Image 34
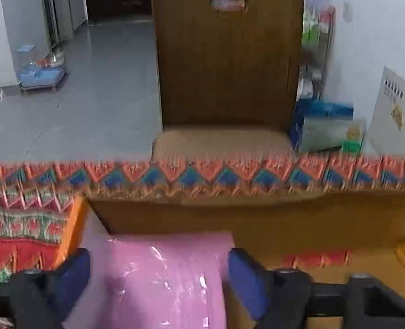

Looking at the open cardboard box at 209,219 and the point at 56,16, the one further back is the point at 56,16.
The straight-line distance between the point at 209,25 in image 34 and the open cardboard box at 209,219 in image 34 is 71 cm.
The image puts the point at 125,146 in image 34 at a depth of 174 cm.
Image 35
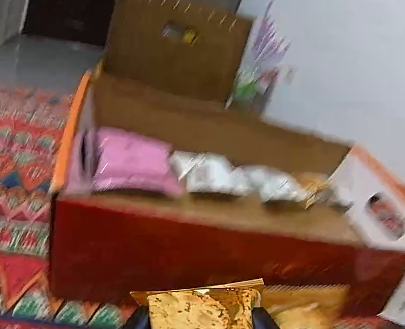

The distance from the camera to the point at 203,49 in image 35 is 107 cm.
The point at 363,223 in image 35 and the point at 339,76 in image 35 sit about 119 cm from each other.
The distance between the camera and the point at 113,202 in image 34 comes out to 19 cm.
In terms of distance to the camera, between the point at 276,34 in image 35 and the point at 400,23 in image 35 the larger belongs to the point at 276,34 in image 35.
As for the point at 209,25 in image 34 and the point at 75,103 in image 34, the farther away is the point at 75,103 in image 34.
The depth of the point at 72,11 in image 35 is 415 cm.
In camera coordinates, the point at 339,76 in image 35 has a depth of 146 cm.
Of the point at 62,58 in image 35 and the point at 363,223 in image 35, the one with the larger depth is the point at 62,58 in image 35.
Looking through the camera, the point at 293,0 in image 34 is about 79 cm away.
